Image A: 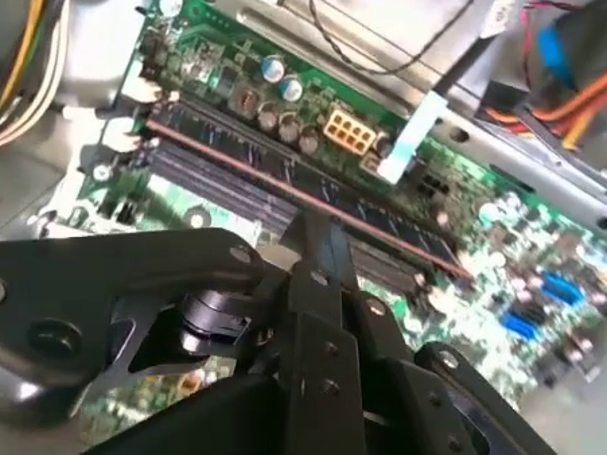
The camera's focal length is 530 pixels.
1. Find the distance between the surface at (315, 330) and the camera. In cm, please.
The depth of the surface at (315, 330) is 9.5 centimeters.
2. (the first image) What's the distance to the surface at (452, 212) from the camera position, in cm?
The distance between the camera and the surface at (452, 212) comes out to 23.2 centimeters.
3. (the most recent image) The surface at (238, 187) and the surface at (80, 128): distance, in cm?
The surface at (238, 187) and the surface at (80, 128) sit about 7.1 centimeters from each other.
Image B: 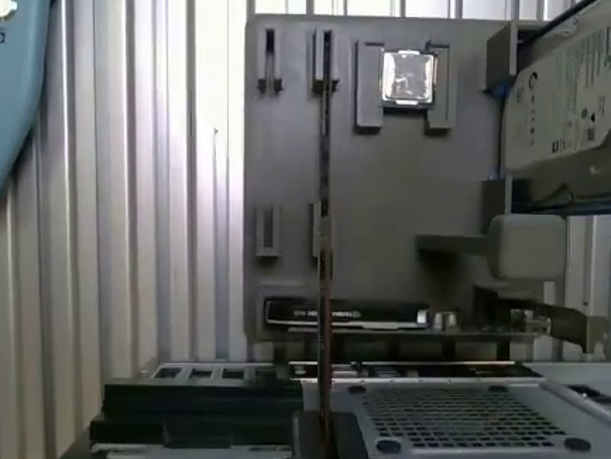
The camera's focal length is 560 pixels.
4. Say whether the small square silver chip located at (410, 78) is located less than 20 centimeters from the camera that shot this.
No
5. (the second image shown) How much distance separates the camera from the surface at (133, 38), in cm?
The surface at (133, 38) sits 36.8 centimeters from the camera.
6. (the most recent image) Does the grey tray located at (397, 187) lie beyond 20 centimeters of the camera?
Yes
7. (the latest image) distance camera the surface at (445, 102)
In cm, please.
The picture puts the surface at (445, 102) at a depth of 36.9 centimeters.
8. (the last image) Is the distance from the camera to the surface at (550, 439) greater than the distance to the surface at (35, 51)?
No
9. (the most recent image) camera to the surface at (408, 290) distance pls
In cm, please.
The surface at (408, 290) is at a depth of 37.5 centimeters.
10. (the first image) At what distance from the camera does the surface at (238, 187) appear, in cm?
Measured from the camera, the surface at (238, 187) is 22.0 centimeters away.
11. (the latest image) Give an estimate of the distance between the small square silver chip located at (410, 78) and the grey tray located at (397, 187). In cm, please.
The grey tray located at (397, 187) lies at a distance from the small square silver chip located at (410, 78) of about 6.9 centimeters.
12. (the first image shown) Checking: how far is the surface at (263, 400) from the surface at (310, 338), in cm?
The surface at (263, 400) and the surface at (310, 338) are 1.5 centimeters apart.
